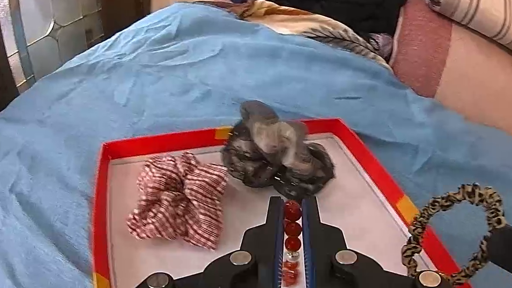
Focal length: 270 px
Question: Reading the objects left to right like words in a sentence, does the grey-black scrunchie seen at column 278, row 155 come before or after the red checked scrunchie seen at column 178, row 197?
Answer: After.

Question: After a 180-degree roll of the camera about its lens axis, is the grey-black scrunchie seen at column 278, row 155 pictured to the left or right of the red checked scrunchie seen at column 178, row 197?
Answer: Left.

Question: Sliding the camera sideways to centre the red-rimmed white tray seen at column 383, row 179, which way should it move, left or right?
Answer: Right.

